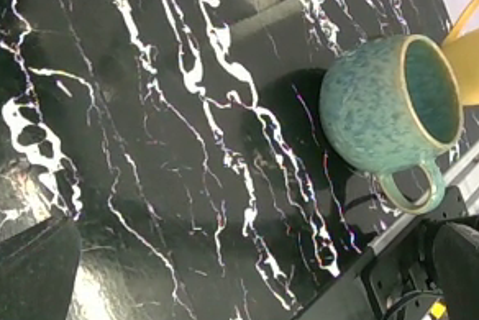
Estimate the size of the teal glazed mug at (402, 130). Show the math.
True span ≈ 13.7 cm
Opposite edges: (361, 46), (439, 203)
Span in pixels = √((439 − 361)² + (203 − 46)²) = 175 px
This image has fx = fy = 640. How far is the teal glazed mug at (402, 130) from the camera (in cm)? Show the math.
Depth = focal length × true span ÷ span in pixels = 640 × 13.7 ÷ 175 = 50.1 cm
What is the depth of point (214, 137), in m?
0.433
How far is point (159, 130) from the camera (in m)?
0.399
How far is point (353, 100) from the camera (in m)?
0.483
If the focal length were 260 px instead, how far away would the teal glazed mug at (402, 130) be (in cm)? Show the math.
Depth = focal length × true span ÷ span in pixels = 260 × 13.7 ÷ 175 = 20.4 cm
